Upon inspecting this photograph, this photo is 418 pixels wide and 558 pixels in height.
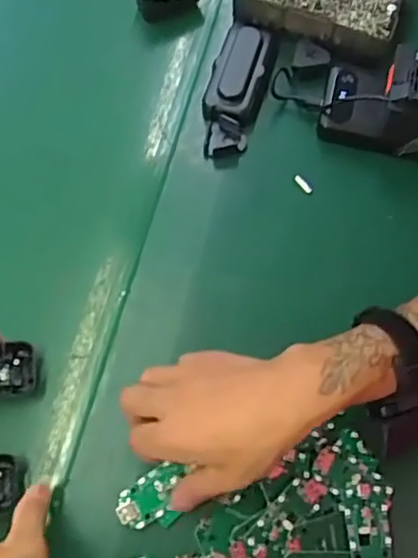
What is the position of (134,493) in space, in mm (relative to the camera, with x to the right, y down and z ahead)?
(-54, 158, 473)

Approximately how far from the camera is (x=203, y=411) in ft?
1.345

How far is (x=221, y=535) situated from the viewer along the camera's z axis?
0.444 meters

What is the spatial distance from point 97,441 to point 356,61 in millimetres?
425

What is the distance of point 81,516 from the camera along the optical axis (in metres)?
0.481

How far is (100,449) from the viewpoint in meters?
0.495

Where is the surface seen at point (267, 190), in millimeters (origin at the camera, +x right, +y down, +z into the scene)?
(54, -83, 574)

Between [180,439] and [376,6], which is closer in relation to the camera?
[180,439]

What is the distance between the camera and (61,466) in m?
0.497

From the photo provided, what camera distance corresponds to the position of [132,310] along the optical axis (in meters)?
0.523

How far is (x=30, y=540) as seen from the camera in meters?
0.413

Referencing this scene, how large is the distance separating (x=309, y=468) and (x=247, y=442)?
0.099 meters

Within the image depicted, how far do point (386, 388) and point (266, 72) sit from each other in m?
0.322

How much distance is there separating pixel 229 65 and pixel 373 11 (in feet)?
0.519

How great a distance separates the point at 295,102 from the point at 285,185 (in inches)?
3.21

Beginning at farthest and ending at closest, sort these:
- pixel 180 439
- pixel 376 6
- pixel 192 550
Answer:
pixel 376 6, pixel 192 550, pixel 180 439

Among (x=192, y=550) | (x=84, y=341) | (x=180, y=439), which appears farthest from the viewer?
(x=84, y=341)

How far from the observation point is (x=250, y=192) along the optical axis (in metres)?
0.575

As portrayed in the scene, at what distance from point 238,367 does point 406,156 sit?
0.277 meters

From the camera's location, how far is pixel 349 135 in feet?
1.828

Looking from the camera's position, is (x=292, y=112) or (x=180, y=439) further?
(x=292, y=112)

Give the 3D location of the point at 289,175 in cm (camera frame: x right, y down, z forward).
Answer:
(7.5, -9.6, 57.0)

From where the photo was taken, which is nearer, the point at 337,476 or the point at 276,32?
the point at 337,476
